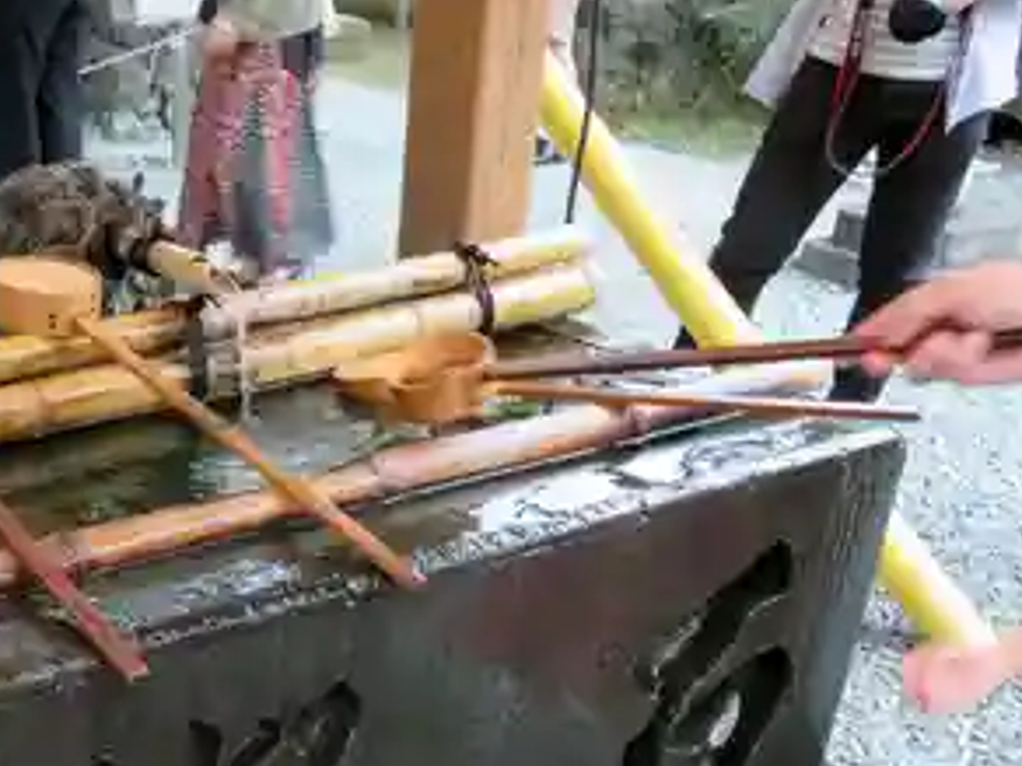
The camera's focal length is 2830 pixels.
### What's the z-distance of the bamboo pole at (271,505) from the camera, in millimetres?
2201 millimetres or so.

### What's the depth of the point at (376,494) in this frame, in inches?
That's 88.6 inches.

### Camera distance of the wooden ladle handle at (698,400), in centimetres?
The camera is 235.5 centimetres from the wooden ladle handle at (698,400).

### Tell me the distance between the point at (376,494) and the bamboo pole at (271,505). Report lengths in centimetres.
Looks like 9.9 centimetres.

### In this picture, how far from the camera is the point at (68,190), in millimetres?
The camera is 2647 millimetres from the point at (68,190).

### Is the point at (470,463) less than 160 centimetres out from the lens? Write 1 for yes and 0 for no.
0

